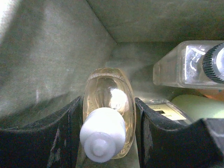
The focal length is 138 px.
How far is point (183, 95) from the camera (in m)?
0.27
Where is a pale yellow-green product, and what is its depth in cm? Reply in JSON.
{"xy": [196, 106], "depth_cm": 18.7}
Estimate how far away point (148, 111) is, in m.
0.10
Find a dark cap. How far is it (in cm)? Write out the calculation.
Pixel: (209, 65)
Edges: (213, 47), (213, 81)
Size in the image = 81 - 47 = 34 px
Real size: about 2.8 cm
Distance from the camera = focal length * real size / size in the image = 138 * 2.8 / 34 = 11.4 cm
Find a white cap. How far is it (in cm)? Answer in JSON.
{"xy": [105, 127], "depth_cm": 8.9}
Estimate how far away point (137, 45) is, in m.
0.29
